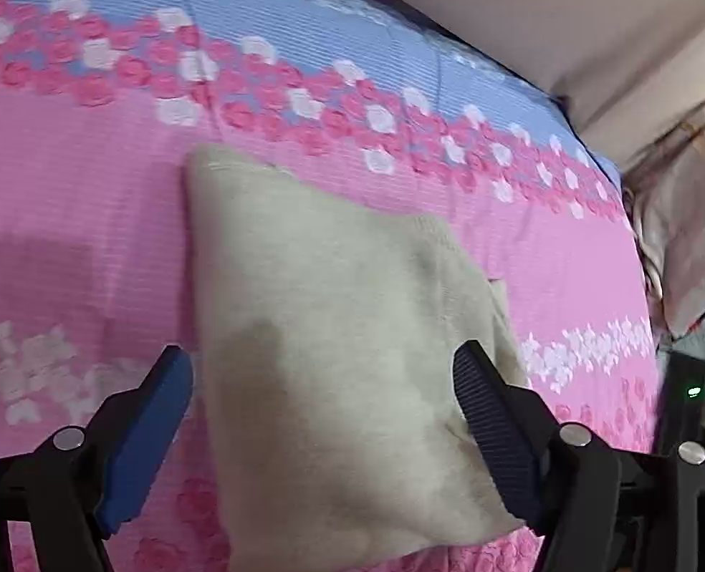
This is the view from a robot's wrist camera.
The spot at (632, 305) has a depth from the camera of 26.3 inches.
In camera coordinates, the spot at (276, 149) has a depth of 14.1 inches.
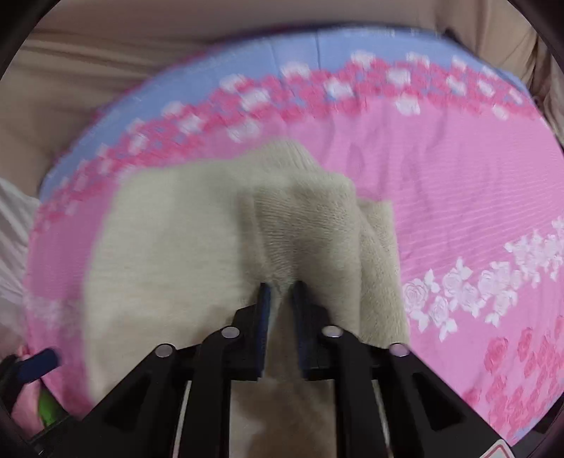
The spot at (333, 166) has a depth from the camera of 6.9 inches.
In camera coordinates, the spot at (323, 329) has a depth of 3.1 inches.
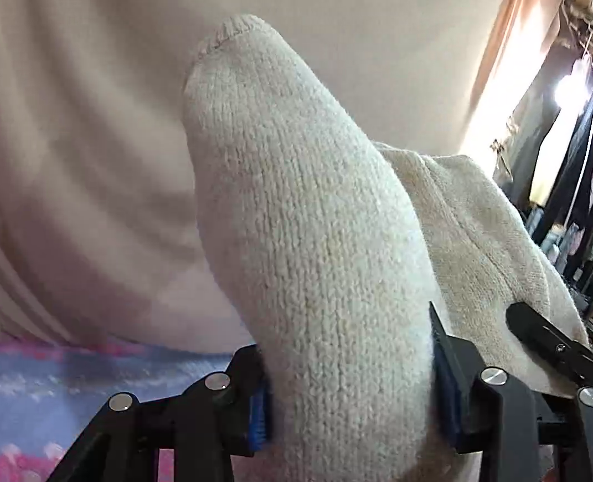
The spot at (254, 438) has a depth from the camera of 2.8 inches.
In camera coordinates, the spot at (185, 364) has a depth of 28.2 inches.
